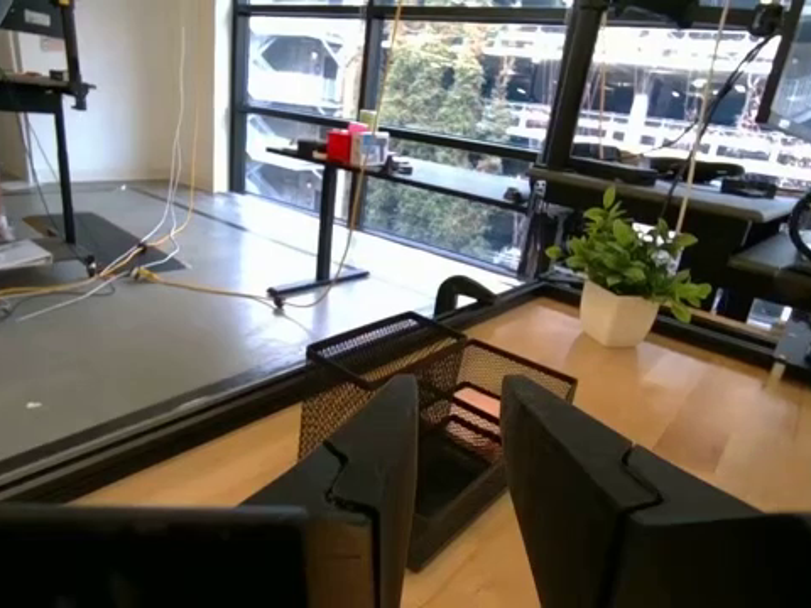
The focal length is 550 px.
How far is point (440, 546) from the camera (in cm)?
32.3
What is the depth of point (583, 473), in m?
0.068
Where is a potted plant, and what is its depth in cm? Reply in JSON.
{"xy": [624, 259], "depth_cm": 60.1}
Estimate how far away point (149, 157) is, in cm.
450.6
